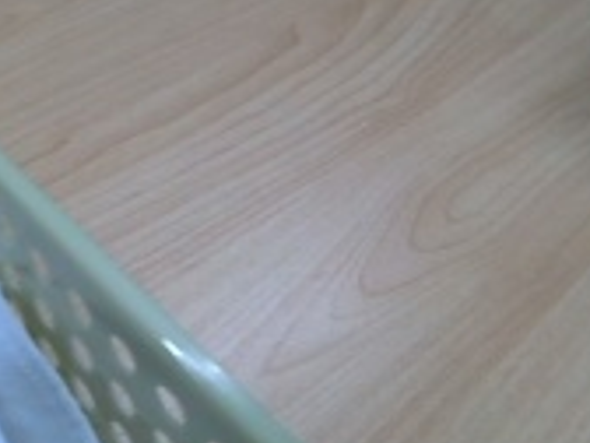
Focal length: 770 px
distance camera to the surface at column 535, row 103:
0.350 m
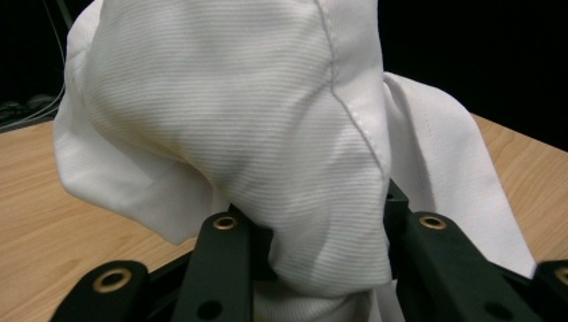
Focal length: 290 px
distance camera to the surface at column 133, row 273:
0.060 m
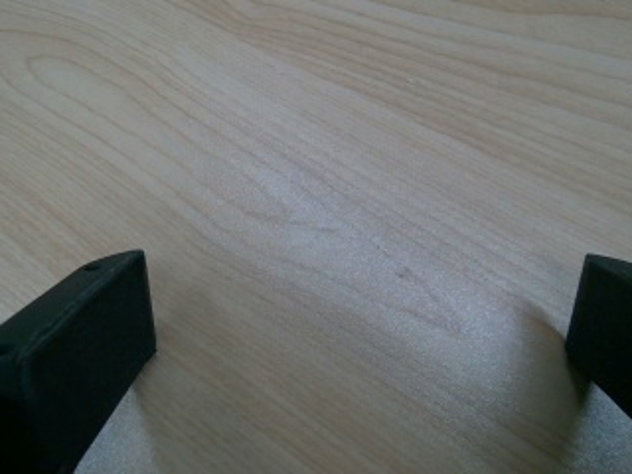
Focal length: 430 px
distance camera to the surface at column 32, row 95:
0.132 m
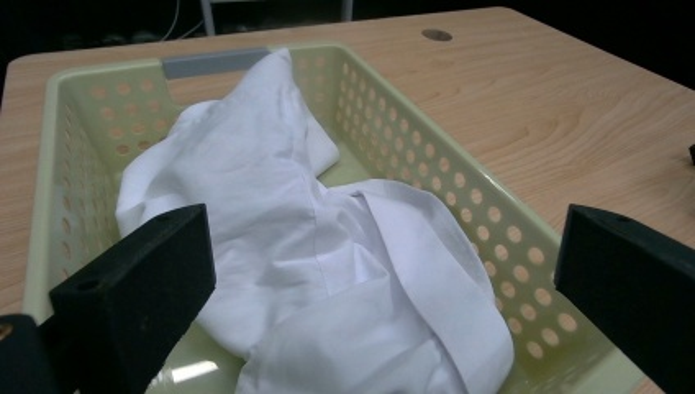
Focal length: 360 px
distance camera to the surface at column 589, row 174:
0.346 m
